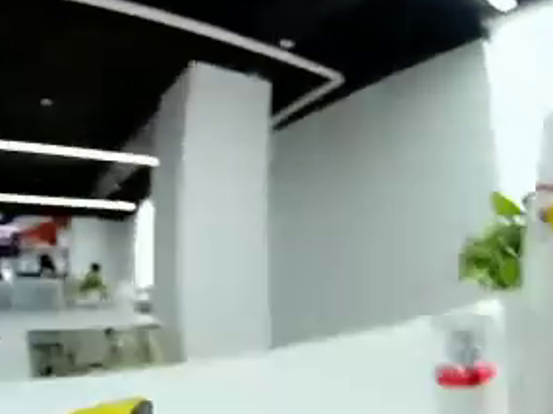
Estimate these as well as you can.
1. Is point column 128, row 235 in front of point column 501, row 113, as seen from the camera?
No.
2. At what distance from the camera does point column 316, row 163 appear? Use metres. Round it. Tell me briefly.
Around 3.6 metres.
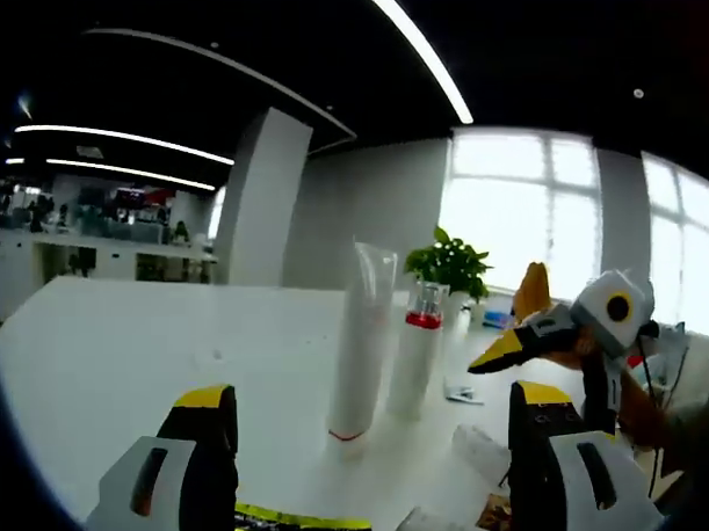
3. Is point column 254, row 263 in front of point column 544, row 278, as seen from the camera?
No.
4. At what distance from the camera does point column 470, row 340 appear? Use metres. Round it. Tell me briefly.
Around 0.7 metres.
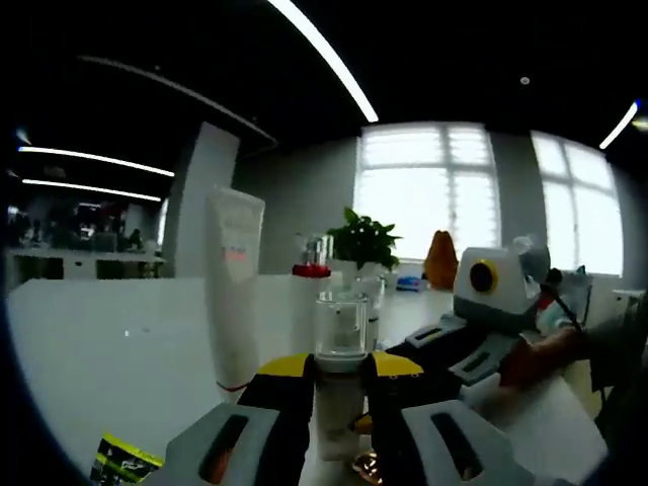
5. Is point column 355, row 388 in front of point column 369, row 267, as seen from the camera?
Yes.
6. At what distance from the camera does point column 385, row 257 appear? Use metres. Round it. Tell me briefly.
Around 0.9 metres.
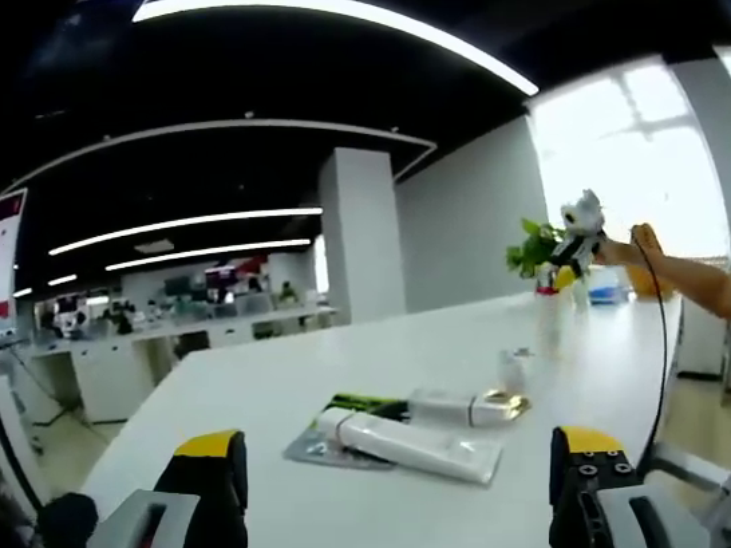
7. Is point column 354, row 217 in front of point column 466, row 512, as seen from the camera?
No.
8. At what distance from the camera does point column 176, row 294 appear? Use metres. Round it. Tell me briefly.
Around 4.5 metres.
